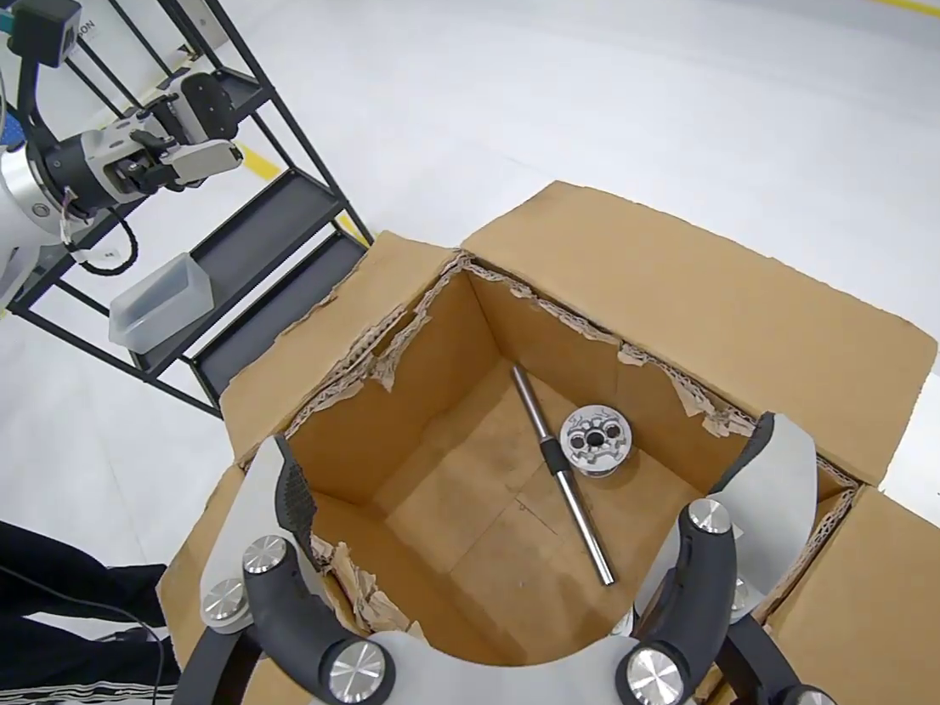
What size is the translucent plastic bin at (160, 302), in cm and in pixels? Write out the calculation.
Physical size ≈ 29.6 cm
Edge pixels: (109, 339), (207, 274)
Apparent size = √((207 - 109)² + (339 - 274)²) = 118 px
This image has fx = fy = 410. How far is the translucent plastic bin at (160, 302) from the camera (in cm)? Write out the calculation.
Depth = focal length · physical size / apparent size = 410 · 29.6 / 118 = 102.8 cm
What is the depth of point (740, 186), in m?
1.318
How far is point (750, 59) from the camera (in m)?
1.567
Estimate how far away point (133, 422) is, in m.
1.468
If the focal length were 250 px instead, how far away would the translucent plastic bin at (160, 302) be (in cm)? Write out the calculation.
Depth = focal length · physical size / apparent size = 250 · 29.6 / 118 = 62.7 cm
